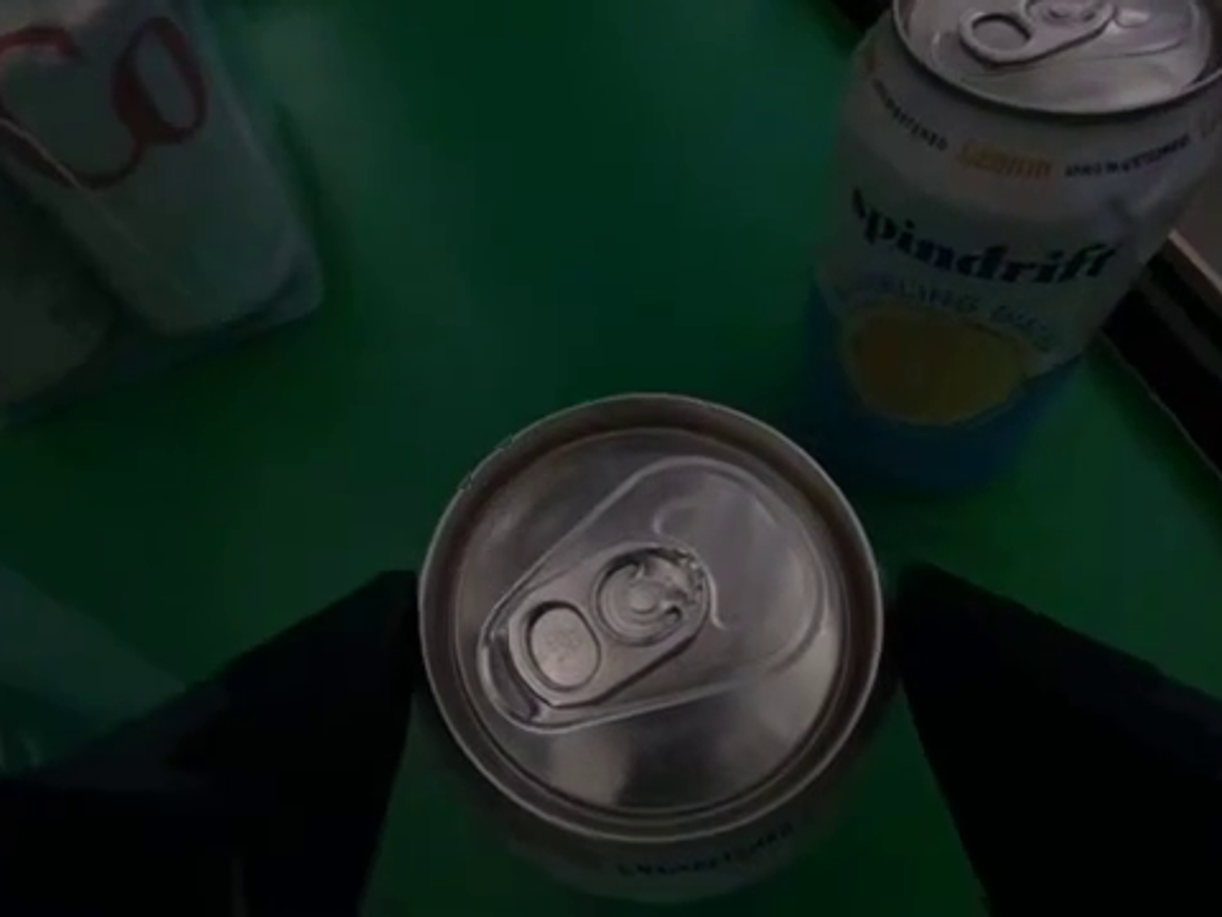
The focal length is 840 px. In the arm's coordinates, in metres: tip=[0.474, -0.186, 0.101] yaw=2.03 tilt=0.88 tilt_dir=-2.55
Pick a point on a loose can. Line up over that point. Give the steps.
Loose can: at (647, 625)
Spot straight below the gripper: (639, 603)
Offset right in the image ≈ 0.000 m
Offset up in the image ≈ -0.004 m
Image right, in the arm's axes = (cos(yaw), sin(yaw)) = (cos(2.03), sin(2.03)) = (-0.443, 0.896)
Image up, in the arm's axes = (-sin(yaw), cos(yaw)) = (-0.896, -0.443)
Move = offset right × image right + offset up × image up = 0.000 × (-0.443, 0.896) + (-0.004) × (-0.896, -0.443) = (0.004, 0.002) m
Goal = tip + move = (0.474, -0.186) + (0.004, 0.002) = (0.478, -0.184) m
Length of the move = √(0.004² + 0.002²) = 0.004 m
Lined up before moving (within 0.02 m)? 0.004 < 0.02, so yes
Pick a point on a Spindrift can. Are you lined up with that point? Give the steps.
Spindrift can: at (1011, 215)
Spot straight below the gripper: (639, 603)
Offset right in the image ≈ 0.065 m
Offset up in the image ≈ 0.068 m
Image right, in the arm's axes = (cos(yaw), sin(yaw)) = (cos(2.03), sin(2.03)) = (-0.443, 0.896)
Image up, in the arm's axes = (-sin(yaw), cos(yaw)) = (-0.896, -0.443)
Move = offset right × image right + offset up × image up = 0.065 × (-0.443, 0.896) + 0.068 × (-0.896, -0.443) = (-0.090, 0.028) m
Goal = tip + move = (0.474, -0.186) + (-0.090, 0.028) = (0.384, -0.158) m
Length of the move = √((-0.090)² + 0.028²) = 0.094 m
Lined up (within 0.02 m)? 0.094 ≥ 0.02, so no
